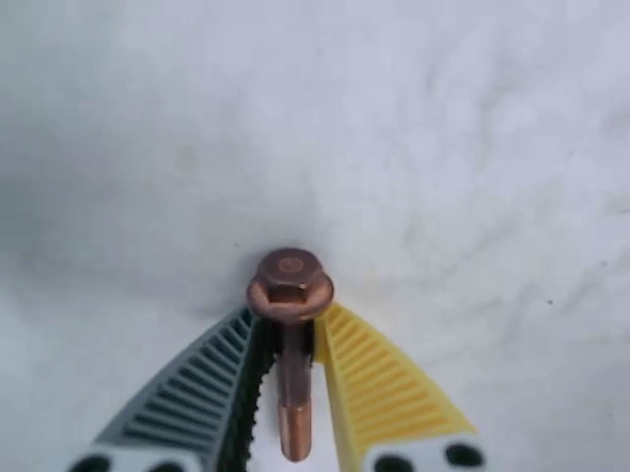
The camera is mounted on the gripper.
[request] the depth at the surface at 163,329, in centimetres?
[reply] ~12.4 cm.
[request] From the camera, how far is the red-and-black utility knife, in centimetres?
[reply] Red-and-black utility knife not visible.
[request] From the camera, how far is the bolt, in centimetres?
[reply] ~12.4 cm.
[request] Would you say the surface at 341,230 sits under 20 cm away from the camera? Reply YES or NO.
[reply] YES.
